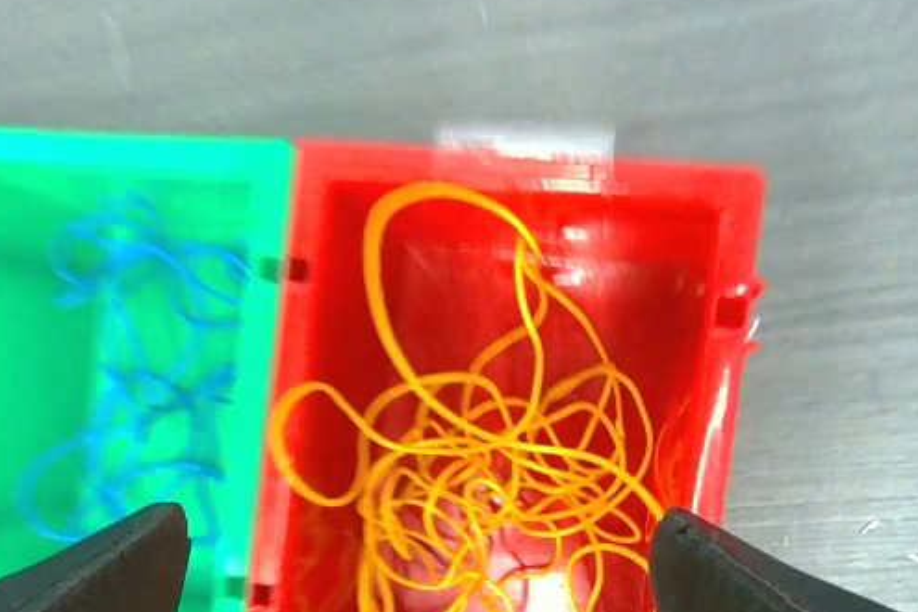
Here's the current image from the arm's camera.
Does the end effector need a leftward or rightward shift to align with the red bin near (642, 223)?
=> right
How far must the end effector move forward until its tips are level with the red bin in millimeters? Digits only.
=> 104
